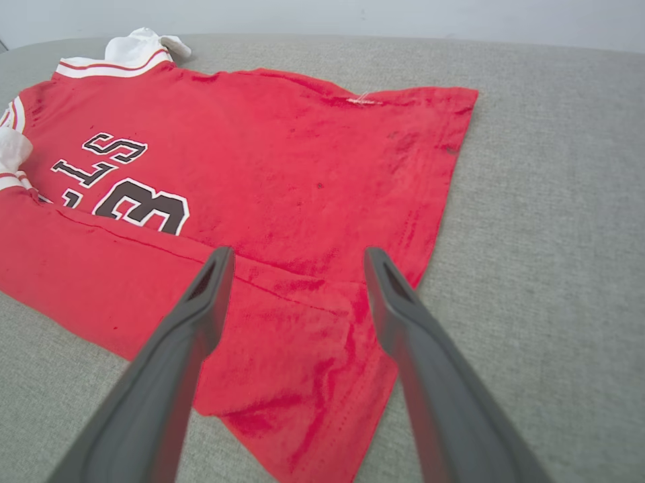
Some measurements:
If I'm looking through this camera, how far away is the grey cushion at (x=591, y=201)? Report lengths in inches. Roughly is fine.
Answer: 8in
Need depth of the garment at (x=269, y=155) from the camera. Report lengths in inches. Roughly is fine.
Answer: 9in
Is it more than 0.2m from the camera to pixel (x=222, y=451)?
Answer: No
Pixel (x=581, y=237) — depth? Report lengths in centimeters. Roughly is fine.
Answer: 18cm
